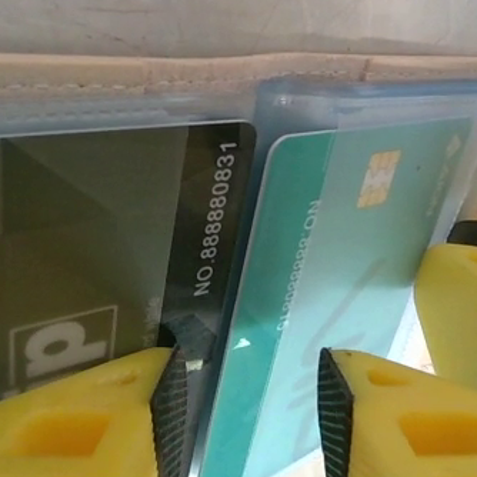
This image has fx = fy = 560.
**how much sideways and how much vertical for the gripper to target the black card at x=212, y=229
Use inches. Answer in JSON. Count left and up as positive.**
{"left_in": 0.2, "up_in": 1.1}

**How big a vertical shift, in the end effector's frame, aims the gripper at the card holder at x=16, y=79 in inches? Answer in JSON. Positive means up.**
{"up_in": 2.1}

**Tell me how far into the scene the black card at x=212, y=229 sits, measured from the camera. Use inches. Answer in JSON.**
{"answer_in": 3.3}

